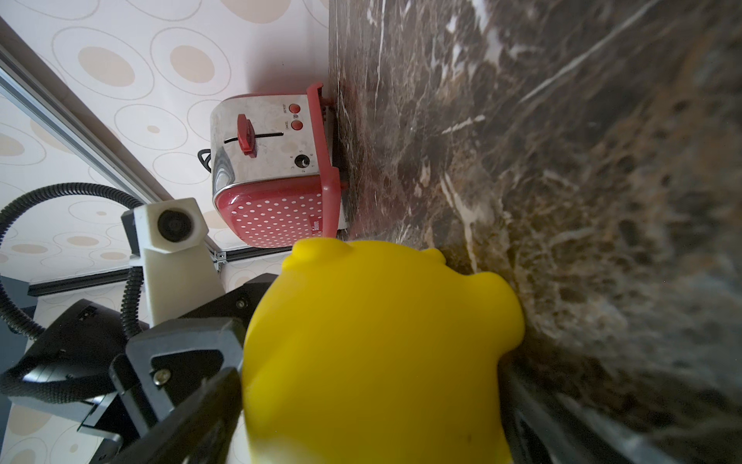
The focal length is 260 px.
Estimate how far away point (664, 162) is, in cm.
5.1
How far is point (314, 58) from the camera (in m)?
0.445
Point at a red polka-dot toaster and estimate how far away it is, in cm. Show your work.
Position in the image: (274, 173)
Edges: (212, 178), (331, 160)
Size in the image = √((331 − 212)² + (178 − 160)²) = 120 px
Physical size ≈ 16.4 cm
Depth = focal length × physical size ÷ size in the image = 260 × 16.4 ÷ 120 = 35.5 cm
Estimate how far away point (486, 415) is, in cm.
8.0
